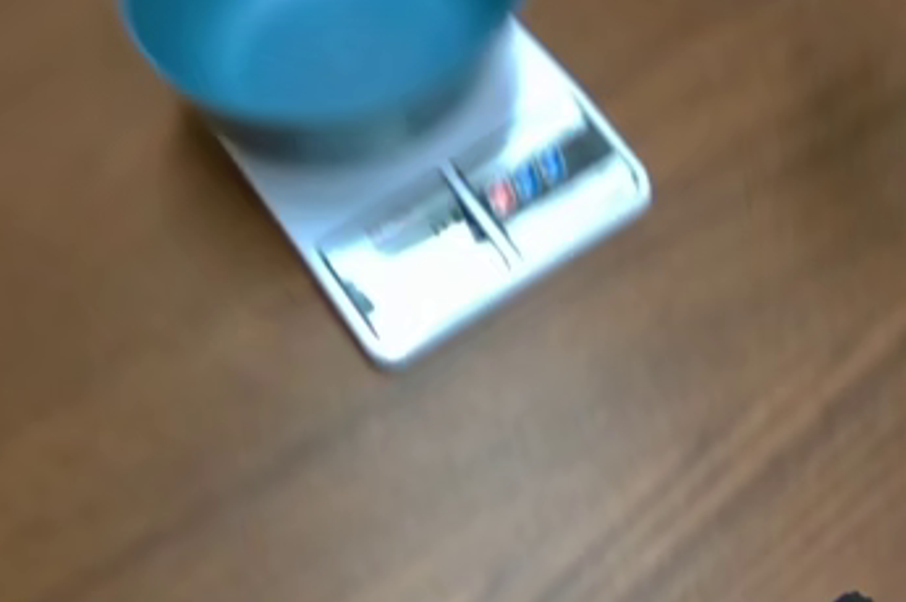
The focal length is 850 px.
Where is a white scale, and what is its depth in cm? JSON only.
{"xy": [433, 226], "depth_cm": 38.0}
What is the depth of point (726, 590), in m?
0.334
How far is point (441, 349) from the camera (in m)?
0.379
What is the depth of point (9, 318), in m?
0.403
